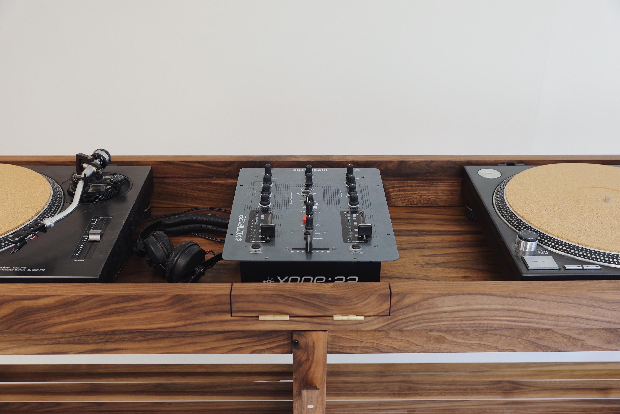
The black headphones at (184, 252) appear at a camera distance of 131 centimetres.
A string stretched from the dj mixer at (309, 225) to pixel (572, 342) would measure 43 centimetres.
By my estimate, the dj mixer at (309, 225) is 132 centimetres from the camera.
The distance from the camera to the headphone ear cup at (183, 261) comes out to 131 centimetres.
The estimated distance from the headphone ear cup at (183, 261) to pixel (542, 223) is 56 centimetres.
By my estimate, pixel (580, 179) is 146 centimetres from the camera.
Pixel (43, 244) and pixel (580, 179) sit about 89 centimetres from each other.
